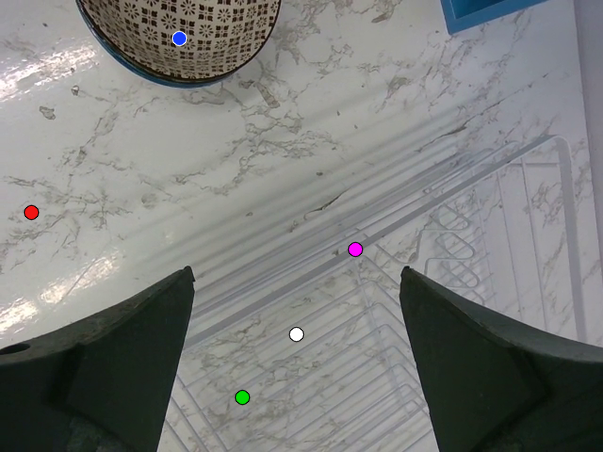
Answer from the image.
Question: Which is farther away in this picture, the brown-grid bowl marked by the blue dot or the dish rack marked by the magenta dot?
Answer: The dish rack is the farther one.

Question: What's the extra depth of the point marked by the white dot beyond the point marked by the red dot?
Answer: The point marked by the white dot sits 11.2cm further back.

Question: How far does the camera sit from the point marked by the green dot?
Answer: Depth: 37.7cm.

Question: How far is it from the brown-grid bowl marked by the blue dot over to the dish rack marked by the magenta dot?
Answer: I get 25.1cm.

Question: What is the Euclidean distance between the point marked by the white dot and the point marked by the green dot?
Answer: 8.4cm or so.

